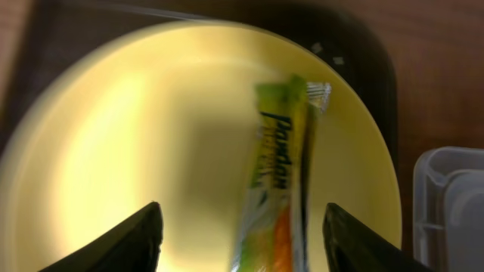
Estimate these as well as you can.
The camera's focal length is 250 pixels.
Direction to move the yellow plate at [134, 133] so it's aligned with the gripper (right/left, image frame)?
Right.

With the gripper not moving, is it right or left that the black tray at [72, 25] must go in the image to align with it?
Right.

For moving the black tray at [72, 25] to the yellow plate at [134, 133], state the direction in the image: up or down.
Down.

